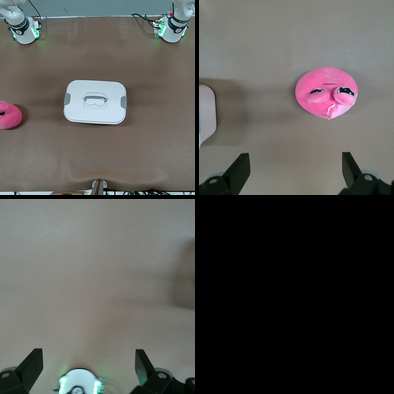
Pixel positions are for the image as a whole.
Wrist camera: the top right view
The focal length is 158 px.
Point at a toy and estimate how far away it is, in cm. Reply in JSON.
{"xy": [326, 93], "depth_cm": 38.4}
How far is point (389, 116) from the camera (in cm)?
56.5
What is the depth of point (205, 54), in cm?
55.4
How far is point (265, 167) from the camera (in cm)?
61.7
